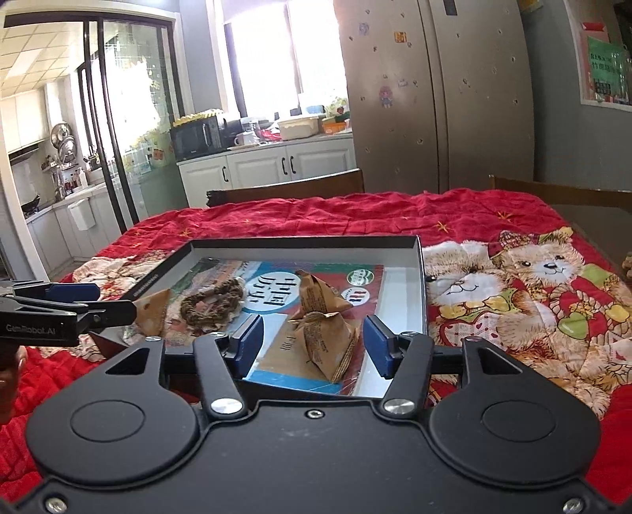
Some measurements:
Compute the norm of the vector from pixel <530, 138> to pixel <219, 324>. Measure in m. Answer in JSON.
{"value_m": 1.47}
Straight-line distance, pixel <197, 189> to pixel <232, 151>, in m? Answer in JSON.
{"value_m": 0.44}
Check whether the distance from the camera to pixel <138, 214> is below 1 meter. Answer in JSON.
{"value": false}
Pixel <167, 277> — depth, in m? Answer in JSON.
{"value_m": 0.36}
